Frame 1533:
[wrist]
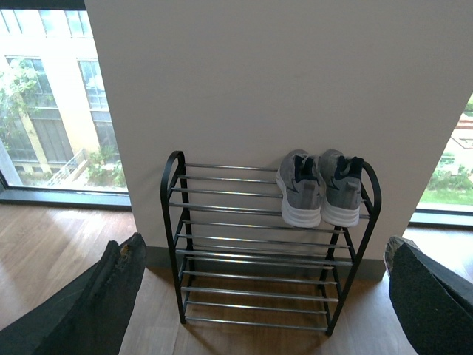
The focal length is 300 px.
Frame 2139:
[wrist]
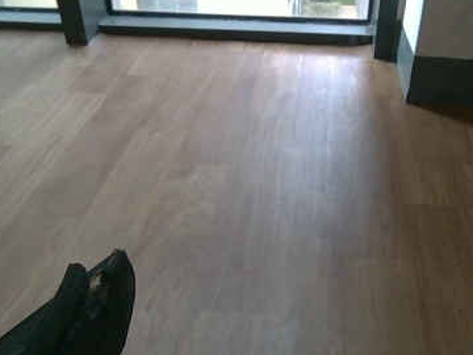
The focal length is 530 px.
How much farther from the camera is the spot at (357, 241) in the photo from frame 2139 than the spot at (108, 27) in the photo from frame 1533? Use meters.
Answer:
0.160
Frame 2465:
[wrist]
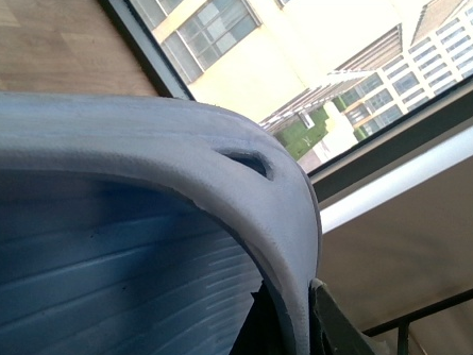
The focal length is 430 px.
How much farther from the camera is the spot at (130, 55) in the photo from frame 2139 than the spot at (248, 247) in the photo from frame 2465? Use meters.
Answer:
1.382
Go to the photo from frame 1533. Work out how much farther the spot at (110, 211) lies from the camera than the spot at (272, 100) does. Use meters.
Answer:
0.627
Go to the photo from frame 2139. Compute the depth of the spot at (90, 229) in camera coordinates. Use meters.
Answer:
0.852
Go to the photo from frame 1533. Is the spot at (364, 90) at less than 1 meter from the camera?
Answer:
yes
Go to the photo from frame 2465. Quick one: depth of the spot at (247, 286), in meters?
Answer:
0.183
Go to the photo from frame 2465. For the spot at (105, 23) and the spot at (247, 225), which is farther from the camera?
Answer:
spot at (105, 23)
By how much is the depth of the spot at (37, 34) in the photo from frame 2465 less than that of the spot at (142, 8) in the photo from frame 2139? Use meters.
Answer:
0.703
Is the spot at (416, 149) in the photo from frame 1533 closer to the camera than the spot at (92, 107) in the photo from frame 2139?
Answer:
yes
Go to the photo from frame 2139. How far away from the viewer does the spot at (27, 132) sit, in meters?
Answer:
1.118
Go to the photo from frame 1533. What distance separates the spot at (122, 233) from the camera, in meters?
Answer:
1.208
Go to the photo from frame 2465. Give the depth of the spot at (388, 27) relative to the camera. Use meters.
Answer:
1.082
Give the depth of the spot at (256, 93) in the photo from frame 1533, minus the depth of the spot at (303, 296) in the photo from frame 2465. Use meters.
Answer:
0.620
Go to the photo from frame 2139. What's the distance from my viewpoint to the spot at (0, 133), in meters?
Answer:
1.117
